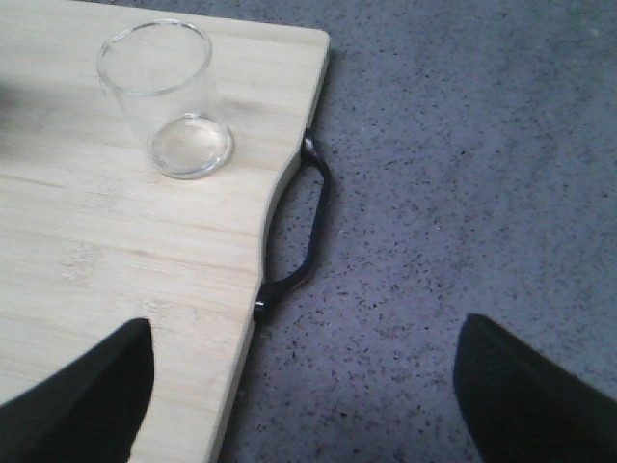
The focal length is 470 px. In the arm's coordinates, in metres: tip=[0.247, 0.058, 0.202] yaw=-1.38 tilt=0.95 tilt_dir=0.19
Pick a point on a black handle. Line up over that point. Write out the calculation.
Black handle: pixel (273, 289)
Spot straight below the gripper: (317, 426)
Gap right in the image: about -0.018 m
Gap up in the image: about 0.055 m
Image right, in the arm's axes = (cos(yaw), sin(yaw)) = (cos(-1.38), sin(-1.38)) = (0.190, -0.982)
Image up, in the arm's axes = (-sin(yaw), cos(yaw)) = (0.982, 0.190)
Move = gap right * image right + gap up * image up = -0.018 * (0.190, -0.982) + 0.055 * (0.982, 0.190) = (0.051, 0.028) m
Target = tip + move = (0.247, 0.058) + (0.051, 0.028) = (0.298, 0.086) m
Distance to move = sqrt(0.051^2 + 0.028^2) = 0.058 m
Already lined up (within 0.02 m)? 0.058 >= 0.02, so no
